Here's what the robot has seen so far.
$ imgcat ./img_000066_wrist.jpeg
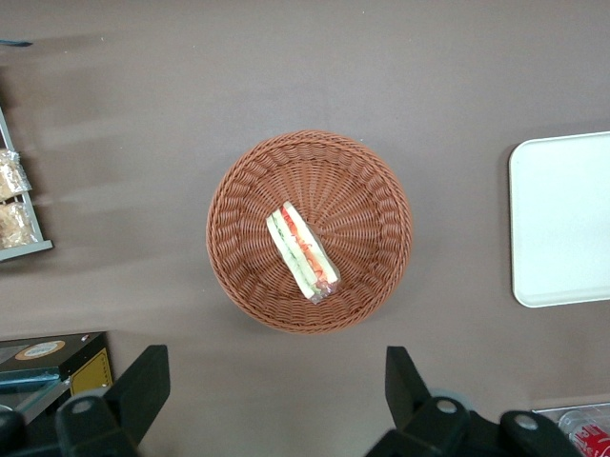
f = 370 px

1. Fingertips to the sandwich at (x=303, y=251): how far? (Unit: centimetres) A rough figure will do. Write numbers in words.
Thirty-three centimetres.
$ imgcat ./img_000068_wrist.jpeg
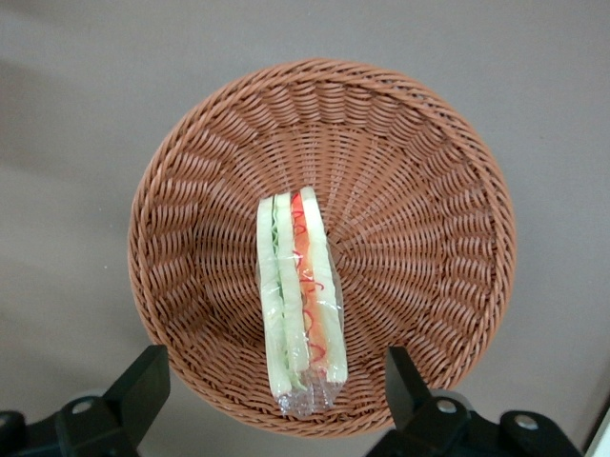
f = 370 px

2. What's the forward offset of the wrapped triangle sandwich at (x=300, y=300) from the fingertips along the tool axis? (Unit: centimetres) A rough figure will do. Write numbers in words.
Eight centimetres.
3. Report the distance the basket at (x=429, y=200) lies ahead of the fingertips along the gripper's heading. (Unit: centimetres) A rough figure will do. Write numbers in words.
Sixteen centimetres.
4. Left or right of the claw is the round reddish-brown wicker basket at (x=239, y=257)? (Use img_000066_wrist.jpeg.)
Left.
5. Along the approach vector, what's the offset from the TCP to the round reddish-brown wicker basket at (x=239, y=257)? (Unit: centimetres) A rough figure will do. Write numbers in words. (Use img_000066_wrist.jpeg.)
Forty centimetres.
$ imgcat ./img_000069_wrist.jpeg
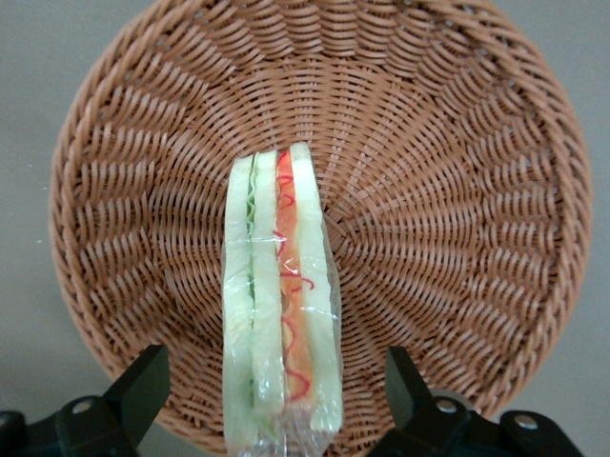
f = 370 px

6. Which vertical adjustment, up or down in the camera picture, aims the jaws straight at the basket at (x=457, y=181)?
Up.
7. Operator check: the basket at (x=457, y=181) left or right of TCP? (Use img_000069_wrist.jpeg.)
Right.
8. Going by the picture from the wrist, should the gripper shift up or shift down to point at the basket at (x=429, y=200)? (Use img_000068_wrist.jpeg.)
Up.
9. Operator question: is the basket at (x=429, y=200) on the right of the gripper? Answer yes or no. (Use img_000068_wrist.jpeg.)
Yes.
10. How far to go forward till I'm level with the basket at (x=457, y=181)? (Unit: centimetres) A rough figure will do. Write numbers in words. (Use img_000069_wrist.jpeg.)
Eight centimetres.
